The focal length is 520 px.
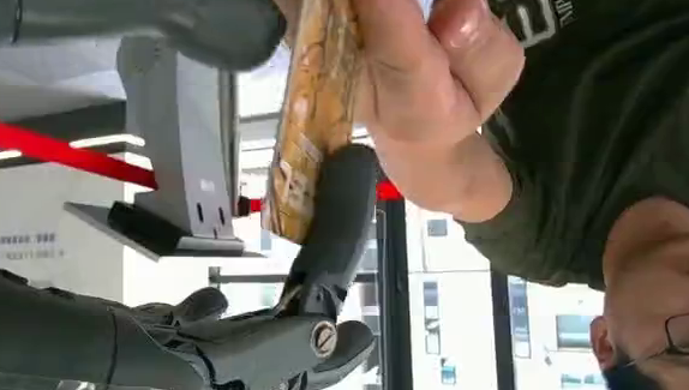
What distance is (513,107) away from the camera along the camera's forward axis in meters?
0.805

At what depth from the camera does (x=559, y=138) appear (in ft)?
2.444

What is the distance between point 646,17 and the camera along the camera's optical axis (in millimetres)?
751

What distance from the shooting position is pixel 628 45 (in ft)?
2.439

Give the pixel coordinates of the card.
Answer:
(316, 70)

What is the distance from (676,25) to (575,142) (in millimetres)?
201

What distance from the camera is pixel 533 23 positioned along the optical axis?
2.674ft

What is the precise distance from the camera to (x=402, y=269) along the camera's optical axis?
3.651m

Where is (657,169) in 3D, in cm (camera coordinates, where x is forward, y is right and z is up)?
(70.6, 39.2, 3.1)

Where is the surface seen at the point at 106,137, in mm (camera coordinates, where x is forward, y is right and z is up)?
(3098, -1491, 363)

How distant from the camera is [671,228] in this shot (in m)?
0.650

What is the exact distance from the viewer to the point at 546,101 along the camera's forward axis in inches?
30.39

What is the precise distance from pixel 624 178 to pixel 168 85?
992mm

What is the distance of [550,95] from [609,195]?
159 mm

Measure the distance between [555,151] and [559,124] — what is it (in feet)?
0.129
